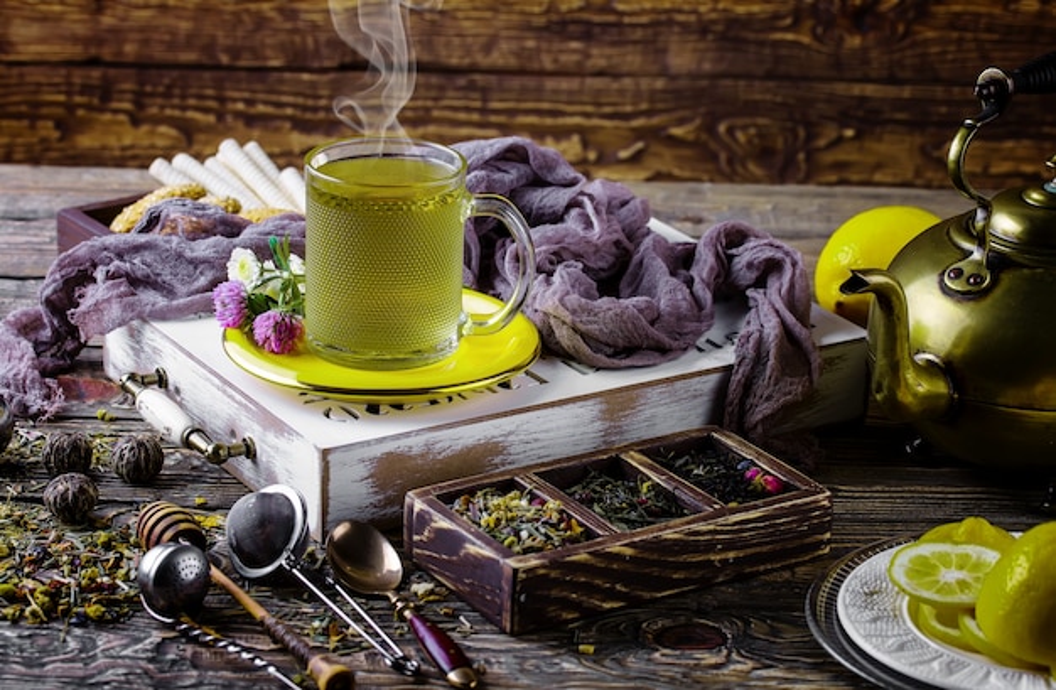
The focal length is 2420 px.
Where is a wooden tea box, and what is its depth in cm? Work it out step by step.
Pixel: (456, 422)
Opposite edges: (112, 375), (861, 402)
Size in the image = √((861 - 112)² + (402 - 375)²) = 749 px
Real size ≈ 35.9 cm
Depth = focal length × real size / size in the image = 2420 × 35.9 / 749 = 116.0 cm
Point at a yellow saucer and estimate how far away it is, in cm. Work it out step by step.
Pixel: (398, 383)
Opposite edges: (240, 366), (537, 353)
Size in the image = √((537 - 240)² + (366 - 353)²) = 297 px
Real size ≈ 14.1 cm
Depth = focal length × real size / size in the image = 2420 × 14.1 / 297 = 114.9 cm
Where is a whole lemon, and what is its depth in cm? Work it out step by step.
Pixel: (864, 253)
Opposite edges: (818, 302), (908, 206)
Size in the image = √((908 - 818)² + (302 - 206)²) = 132 px
Real size ≈ 7.2 cm
Depth = focal length × real size / size in the image = 2420 × 7.2 / 132 = 132.0 cm
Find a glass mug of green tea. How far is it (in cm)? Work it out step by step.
Pixel: (395, 253)
Opposite edges: (387, 139), (405, 368)
Size in the image = √((405 - 387)² + (368 - 139)²) = 230 px
Real size ≈ 10.9 cm
Depth = focal length × real size / size in the image = 2420 × 10.9 / 230 = 114.7 cm
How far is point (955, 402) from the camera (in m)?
1.139
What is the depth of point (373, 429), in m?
1.113
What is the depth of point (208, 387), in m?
1.184
